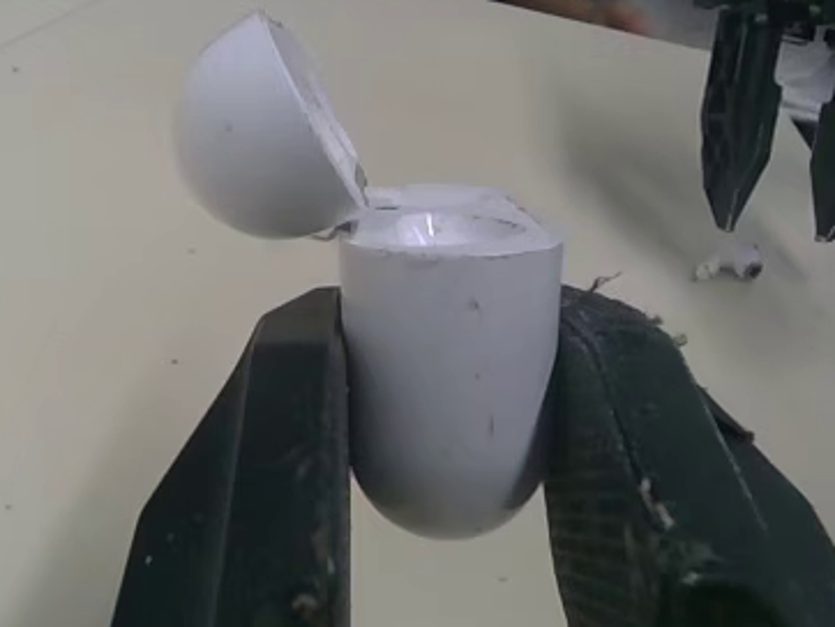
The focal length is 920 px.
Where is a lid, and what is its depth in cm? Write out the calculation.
Position in the image: (268, 162)
Edge pixels: (212, 44), (303, 235)
Size in pixels = sqrt((303 - 212)**2 + (235 - 44)**2) = 212 px
Physical size ~ 1.9 cm
Distance from the camera = focal length * physical size / size in pixels = 920 * 1.9 / 212 = 8.2 cm
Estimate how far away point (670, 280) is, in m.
0.346
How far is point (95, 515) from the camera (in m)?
0.204
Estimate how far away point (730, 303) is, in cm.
34.0
